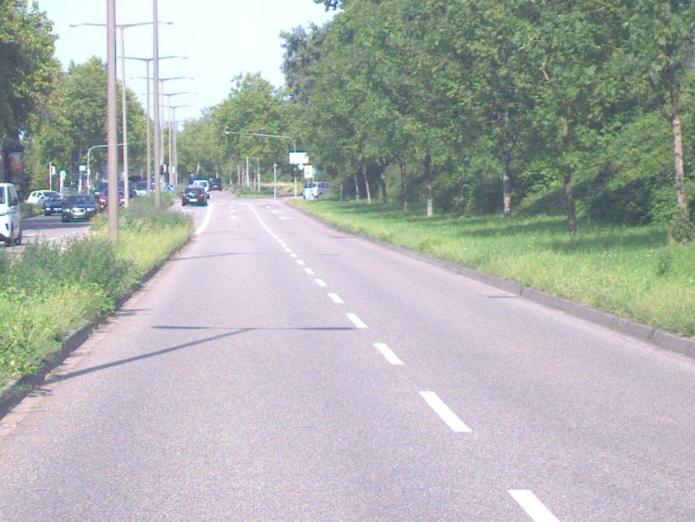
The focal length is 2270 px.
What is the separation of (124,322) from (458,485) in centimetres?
1412

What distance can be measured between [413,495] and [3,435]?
310cm

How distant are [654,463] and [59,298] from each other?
1261cm

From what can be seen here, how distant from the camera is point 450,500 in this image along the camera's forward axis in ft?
39.6

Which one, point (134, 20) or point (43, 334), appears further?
point (134, 20)

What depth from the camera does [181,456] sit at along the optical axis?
45.8 ft

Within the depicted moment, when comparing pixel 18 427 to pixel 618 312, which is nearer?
pixel 18 427

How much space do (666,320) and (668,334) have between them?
311 millimetres

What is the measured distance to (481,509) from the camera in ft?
38.5

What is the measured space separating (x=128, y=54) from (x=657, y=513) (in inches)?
1418

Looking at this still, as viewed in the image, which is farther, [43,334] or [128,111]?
[128,111]

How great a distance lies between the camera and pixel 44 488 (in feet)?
40.7

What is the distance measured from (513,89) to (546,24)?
10.8 metres

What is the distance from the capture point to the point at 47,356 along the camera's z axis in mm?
17087

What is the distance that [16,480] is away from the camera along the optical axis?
12.7 m

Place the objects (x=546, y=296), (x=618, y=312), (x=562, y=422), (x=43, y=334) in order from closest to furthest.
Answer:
(x=562, y=422) < (x=43, y=334) < (x=618, y=312) < (x=546, y=296)

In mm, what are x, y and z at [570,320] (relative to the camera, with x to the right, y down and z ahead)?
(3032, 797, 31035)

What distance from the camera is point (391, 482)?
12878mm

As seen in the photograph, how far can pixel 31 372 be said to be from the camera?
1686cm

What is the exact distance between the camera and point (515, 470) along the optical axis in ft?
44.6

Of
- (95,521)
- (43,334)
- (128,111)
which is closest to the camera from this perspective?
(95,521)

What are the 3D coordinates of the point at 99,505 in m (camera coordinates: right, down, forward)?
(-1.28, 1.26, 11.75)

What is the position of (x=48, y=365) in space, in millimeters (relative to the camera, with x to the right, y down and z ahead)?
(-2246, 782, 17054)
